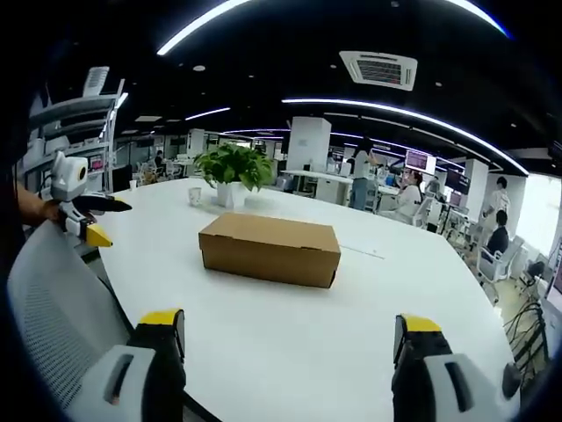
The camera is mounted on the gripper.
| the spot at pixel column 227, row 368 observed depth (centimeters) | 18.5 |
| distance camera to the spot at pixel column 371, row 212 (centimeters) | 302.3 |
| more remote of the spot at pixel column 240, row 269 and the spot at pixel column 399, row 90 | spot at pixel column 399, row 90 |
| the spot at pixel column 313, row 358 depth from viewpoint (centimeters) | 22.0 |
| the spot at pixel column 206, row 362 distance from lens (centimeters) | 18.6 |
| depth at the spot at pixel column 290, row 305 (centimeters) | 32.4 |
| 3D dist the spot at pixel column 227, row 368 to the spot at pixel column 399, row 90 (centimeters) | 402.3 |
